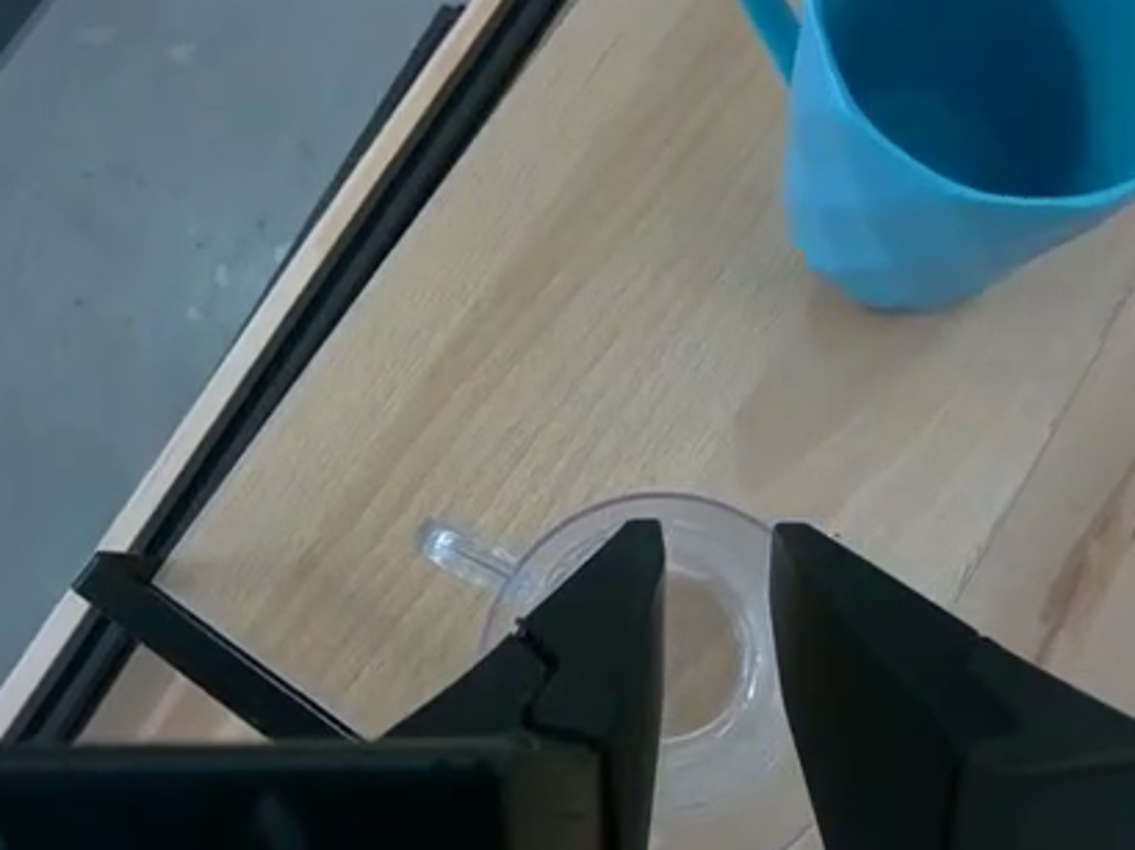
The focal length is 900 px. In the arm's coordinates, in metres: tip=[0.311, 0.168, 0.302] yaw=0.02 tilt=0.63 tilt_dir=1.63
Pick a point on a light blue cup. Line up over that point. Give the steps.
Light blue cup: pixel (1006, 51)
Spot straight below the gripper: (691, 617)
Gap right in the image ≈ 0.083 m
Gap up in the image ≈ 0.137 m
Image right, in the arm's axes = (cos(yaw), sin(yaw)) = (cos(0.02), sin(0.02)) = (1.000, 0.020)
Image up, in the arm's axes = (-sin(yaw), cos(yaw)) = (-0.020, 1.000)
Move = gap right · image right + gap up · image up = 0.083 · (1.000, 0.020) + 0.137 · (-0.020, 1.000) = (0.080, 0.139) m
Target = tip + move = (0.311, 0.168) + (0.080, 0.139) = (0.391, 0.307) m
Distance to move = √(0.080² + 0.139²) = 0.160 m
Lined up before moving (within 0.02 m)? 0.160 ≥ 0.02, so no
